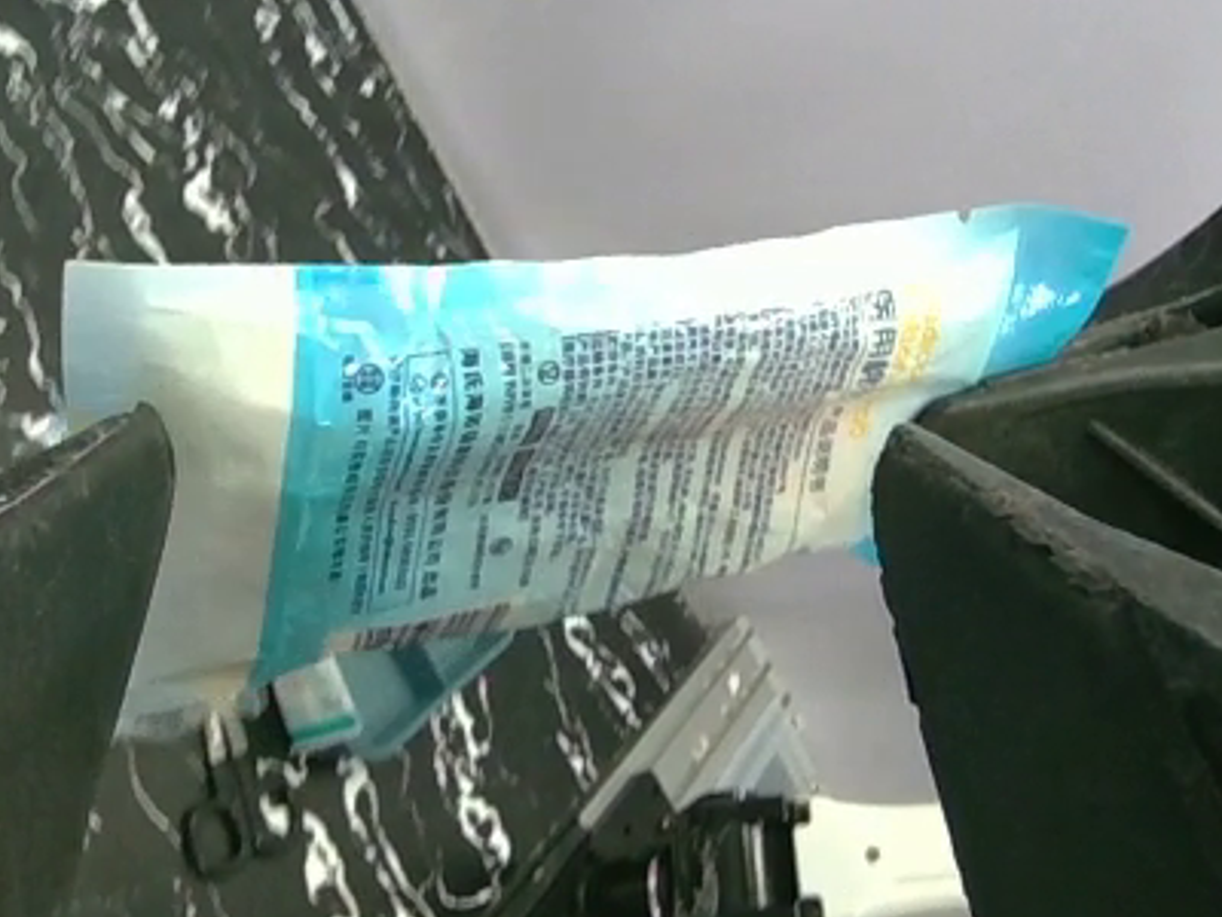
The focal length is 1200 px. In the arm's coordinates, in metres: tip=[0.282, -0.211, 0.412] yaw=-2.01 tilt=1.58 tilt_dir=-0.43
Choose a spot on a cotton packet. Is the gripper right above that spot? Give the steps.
Cotton packet: at (432, 450)
Spot straight below the gripper: (405, 499)
Offset right in the image ≈ -0.002 m
Offset up in the image ≈ 0.004 m
Image right, in the arm's axes = (cos(yaw), sin(yaw)) = (cos(-2.01), sin(-2.01)) = (-0.425, -0.905)
Image up, in the arm's axes = (-sin(yaw), cos(yaw)) = (0.905, -0.425)
Move = offset right * image right + offset up * image up = -0.002 * (-0.425, -0.905) + 0.004 * (0.905, -0.425) = (0.004, 0.000) m
Goal = tip + move = (0.282, -0.211) + (0.004, 0.000) = (0.286, -0.211) m
Distance to move = sqrt(0.004^2 + 0.000^2) = 0.004 m
Lined up (within 0.02 m)? 0.004 < 0.02, so yes
